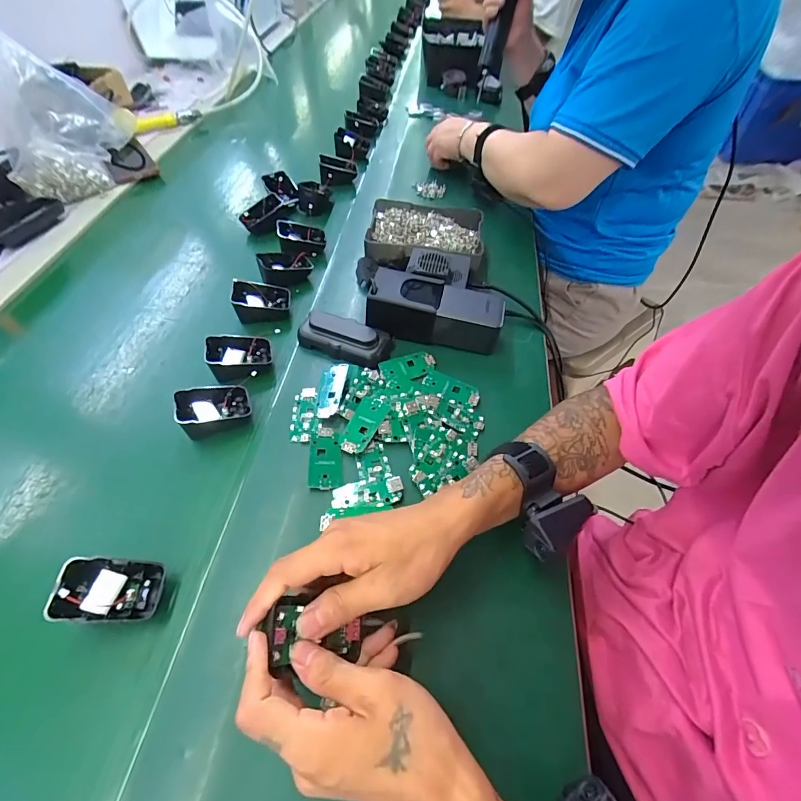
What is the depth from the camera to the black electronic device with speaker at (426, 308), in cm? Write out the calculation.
Opposite edges: (368, 286), (504, 312)
Real span across the view: about 17.1 cm
Span in the image = sqrt((504 - 368)^2 + (312 - 286)^2) = 138 px
Focal length: about 410 px
Distance from the camera = focal length * real span / span in the image = 410 * 17.1 / 138 = 50.8 cm
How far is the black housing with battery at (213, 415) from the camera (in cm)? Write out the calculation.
Opposite edges: (174, 418), (251, 405)
Real span across the view: about 7.9 cm
Span in the image = sqrt((251 - 174)^2 + (418 - 405)^2) = 78 px
Distance from the camera = focal length * real span / span in the image = 410 * 7.9 / 78 = 41.5 cm
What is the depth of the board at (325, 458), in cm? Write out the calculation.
Opposite edges: (325, 435), (324, 490)
Real span across the view: about 5.3 cm
Span in the image = sqrt((325 - 324)^2 + (490 - 435)^2) = 55 px
Distance from the camera = focal length * real span / span in the image = 410 * 5.3 / 55 = 39.5 cm
